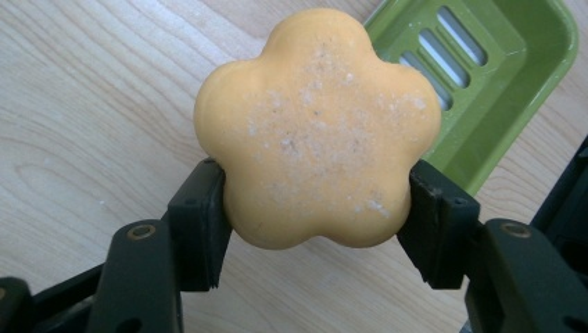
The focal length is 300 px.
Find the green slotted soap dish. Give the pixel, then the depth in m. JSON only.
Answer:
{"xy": [517, 63], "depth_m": 0.174}

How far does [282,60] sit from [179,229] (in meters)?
0.045

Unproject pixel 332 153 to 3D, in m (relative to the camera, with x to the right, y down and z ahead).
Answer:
(0.009, -0.003, 0.071)

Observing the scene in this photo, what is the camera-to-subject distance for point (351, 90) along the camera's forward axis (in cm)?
6.9

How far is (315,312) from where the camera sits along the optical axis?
166 mm

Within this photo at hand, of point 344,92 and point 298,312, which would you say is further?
point 298,312

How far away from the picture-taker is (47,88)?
0.453 ft

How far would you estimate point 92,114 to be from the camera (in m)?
0.142

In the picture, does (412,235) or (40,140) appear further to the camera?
(40,140)

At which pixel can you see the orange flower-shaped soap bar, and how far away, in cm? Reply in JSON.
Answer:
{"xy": [318, 128], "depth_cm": 7.0}

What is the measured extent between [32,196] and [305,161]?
0.141 meters

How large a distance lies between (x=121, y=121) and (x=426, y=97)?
13.6 centimetres

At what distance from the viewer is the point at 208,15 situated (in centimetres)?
15.1

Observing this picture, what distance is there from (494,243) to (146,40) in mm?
160

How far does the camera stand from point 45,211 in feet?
0.458

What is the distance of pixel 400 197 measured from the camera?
3.00 inches

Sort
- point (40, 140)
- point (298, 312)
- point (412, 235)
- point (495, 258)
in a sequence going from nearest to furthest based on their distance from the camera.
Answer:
1. point (495, 258)
2. point (412, 235)
3. point (40, 140)
4. point (298, 312)

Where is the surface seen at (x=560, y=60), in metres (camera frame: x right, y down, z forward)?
(0.140, -0.055, 0.157)

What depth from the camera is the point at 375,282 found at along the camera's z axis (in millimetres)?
174
